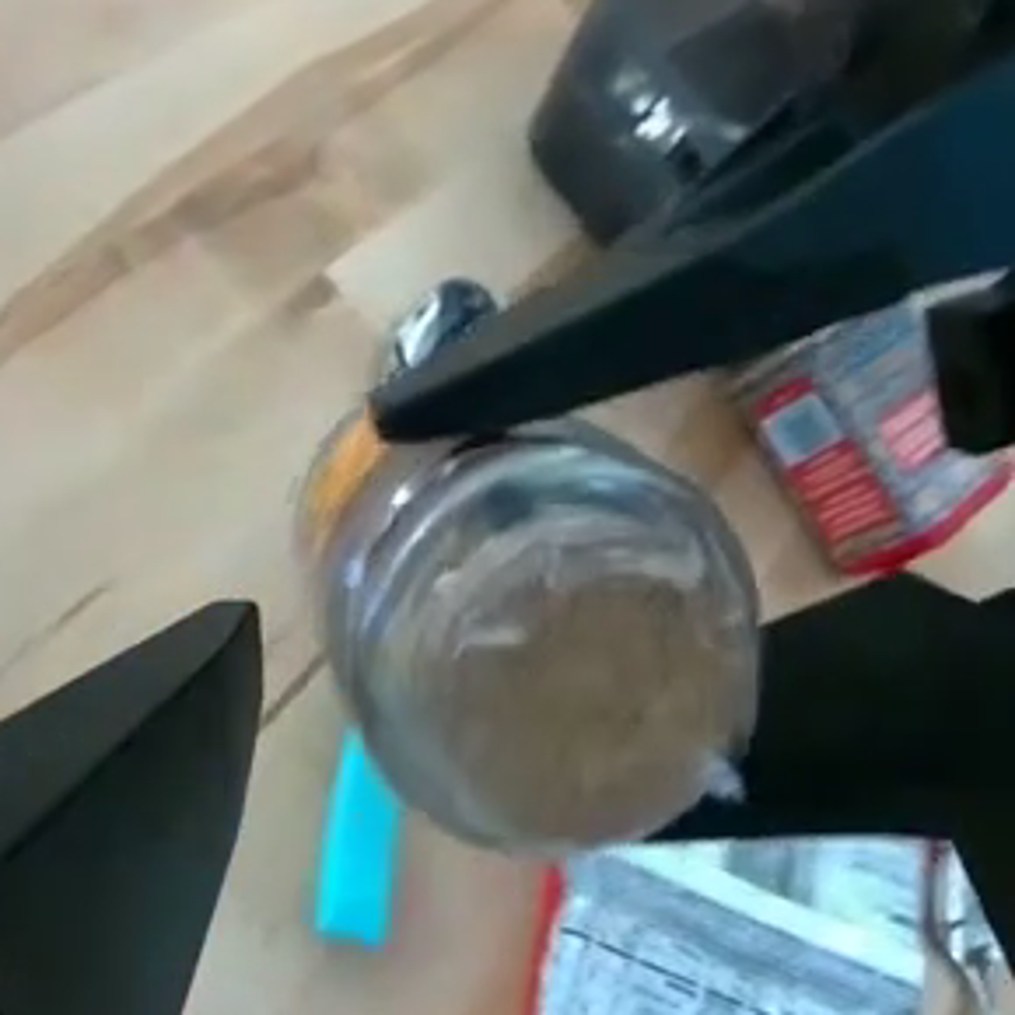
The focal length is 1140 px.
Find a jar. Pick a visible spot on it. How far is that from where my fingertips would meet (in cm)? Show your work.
Where the fingertips would meet: pixel (591, 642), depth ~ 11.0 cm
Jar: pixel (540, 635), depth ~ 9.1 cm
Forward = object depth - fingertip depth = 9.1 - 11.0 = -1.9 cm
Right of the fingertips ~ -0.6 cm
Down from the fingertips ~ -0.4 cm
Distance = sqrt(forward**2 + right**2 + down**2) = sqrt((-1.9)**2 + (-0.6)**2 + (-0.4)**2) = 2.0 cm
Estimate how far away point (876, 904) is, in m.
0.323
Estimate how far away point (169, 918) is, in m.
0.084
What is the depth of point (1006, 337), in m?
0.153
